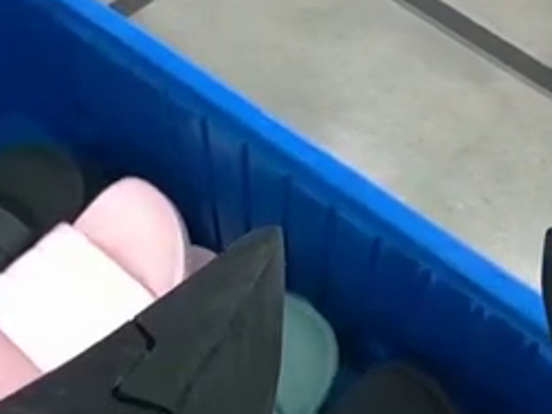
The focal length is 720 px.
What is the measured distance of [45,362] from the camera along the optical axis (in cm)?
44.4

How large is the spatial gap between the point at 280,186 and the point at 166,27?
5.260 feet

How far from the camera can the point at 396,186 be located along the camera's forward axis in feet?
5.376

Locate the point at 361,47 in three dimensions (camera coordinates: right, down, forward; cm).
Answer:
(22.9, -42.3, 186.3)

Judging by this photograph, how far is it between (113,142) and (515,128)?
1400mm

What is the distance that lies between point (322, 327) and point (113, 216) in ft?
0.494

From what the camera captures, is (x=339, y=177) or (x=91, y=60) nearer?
(x=339, y=177)

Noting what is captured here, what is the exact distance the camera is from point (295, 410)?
1.313 feet

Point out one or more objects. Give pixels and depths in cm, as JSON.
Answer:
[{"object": "pink slide", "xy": [71, 291], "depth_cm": 45.3}]

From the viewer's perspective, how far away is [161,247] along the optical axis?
1.535 ft

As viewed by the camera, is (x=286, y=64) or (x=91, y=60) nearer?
(x=91, y=60)

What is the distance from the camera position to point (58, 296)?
0.453 meters

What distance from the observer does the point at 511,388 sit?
37.5 cm

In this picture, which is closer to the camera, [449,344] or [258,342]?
[258,342]

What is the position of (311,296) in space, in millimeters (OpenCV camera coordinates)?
(23, 55, 455)

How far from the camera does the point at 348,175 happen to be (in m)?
0.362

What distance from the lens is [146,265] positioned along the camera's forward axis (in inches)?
18.21

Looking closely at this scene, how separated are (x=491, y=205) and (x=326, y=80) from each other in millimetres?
526
